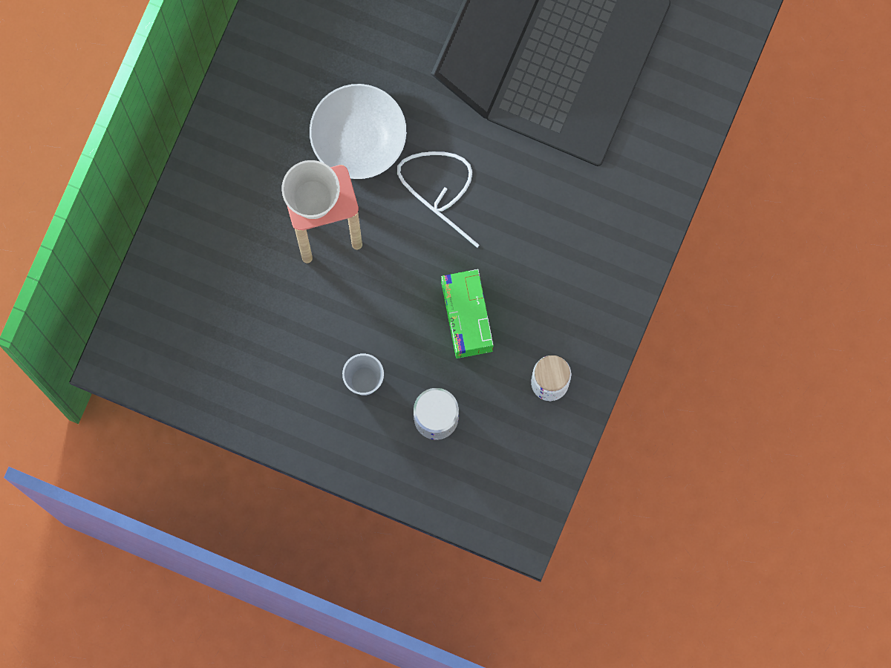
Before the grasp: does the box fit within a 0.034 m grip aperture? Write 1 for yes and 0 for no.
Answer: 0
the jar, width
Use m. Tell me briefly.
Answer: Maybe 0.06 m.
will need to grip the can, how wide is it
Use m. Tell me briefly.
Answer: Somewhere near 0.07 m.
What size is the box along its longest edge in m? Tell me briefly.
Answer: 0.14 m end to end.
